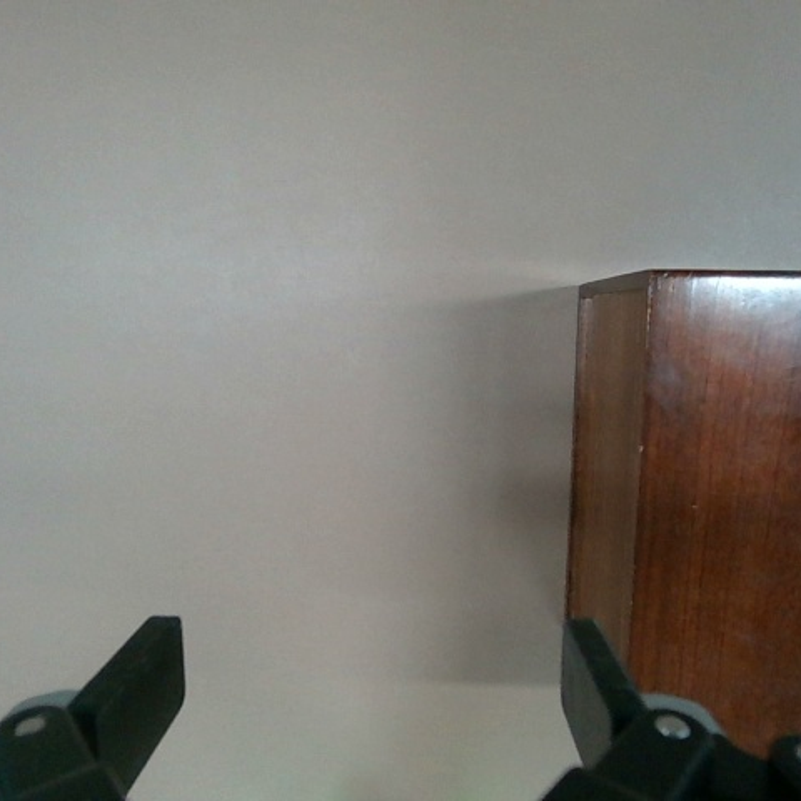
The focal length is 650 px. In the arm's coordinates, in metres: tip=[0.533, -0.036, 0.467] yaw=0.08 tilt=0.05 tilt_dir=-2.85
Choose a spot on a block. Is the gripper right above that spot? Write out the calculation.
Block: pixel (753, 559)
Where the gripper would land: (425, 423)
Error right in the image ≈ 0.220 m
Error up in the image ≈ -0.068 m
Image right, in the arm's axes = (cos(yaw), sin(yaw)) = (cos(0.08), sin(0.08)) = (0.997, 0.080)
Image up, in the arm's axes = (-sin(yaw), cos(yaw)) = (-0.080, 0.997)
Move = error right × image right + error up × image up = 0.220 × (0.997, 0.080) + (-0.068) × (-0.080, 0.997) = (0.225, -0.050) m
New position = tip + move = (0.533, -0.036) + (0.225, -0.050) = (0.758, -0.086) m
Length of the move = √(0.225² + (-0.050)²) = 0.230 m
Lined up (within 0.02 m)? 0.230 ≥ 0.02, so no
